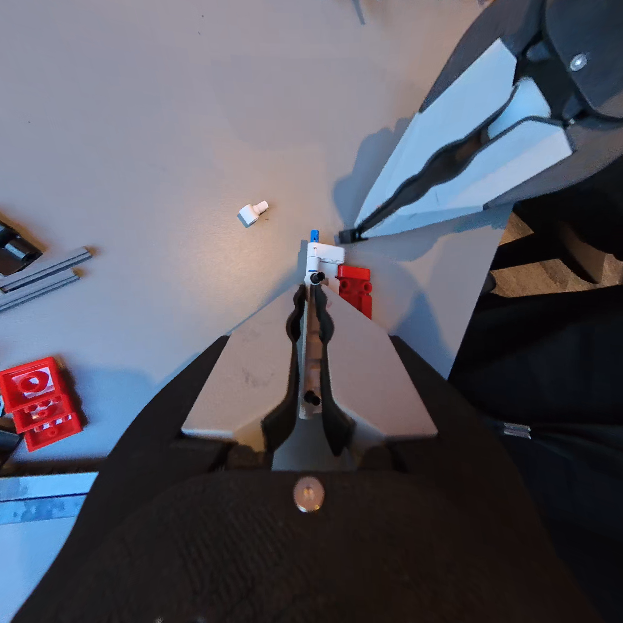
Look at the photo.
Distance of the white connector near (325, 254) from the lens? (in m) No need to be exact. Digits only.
0.15

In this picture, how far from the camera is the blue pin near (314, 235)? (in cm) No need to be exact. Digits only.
15

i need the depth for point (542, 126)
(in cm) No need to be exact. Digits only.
12

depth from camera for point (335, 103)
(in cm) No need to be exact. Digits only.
17

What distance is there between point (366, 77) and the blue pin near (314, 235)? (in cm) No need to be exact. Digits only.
13

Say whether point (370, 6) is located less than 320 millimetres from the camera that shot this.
Yes.

